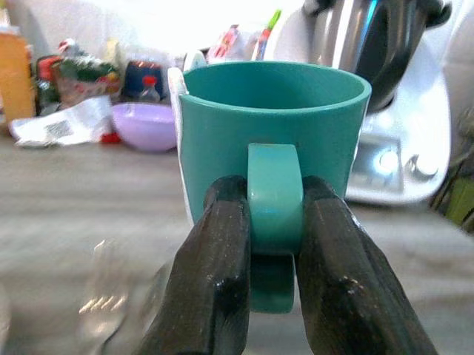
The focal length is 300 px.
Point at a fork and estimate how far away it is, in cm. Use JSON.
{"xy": [102, 310], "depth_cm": 19.4}
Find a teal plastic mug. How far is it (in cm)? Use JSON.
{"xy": [274, 123], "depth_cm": 9.2}
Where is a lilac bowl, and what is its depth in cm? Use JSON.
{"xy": [153, 134], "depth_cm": 47.4}
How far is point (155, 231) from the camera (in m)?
0.29
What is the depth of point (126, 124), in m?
0.46
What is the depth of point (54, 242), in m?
0.25
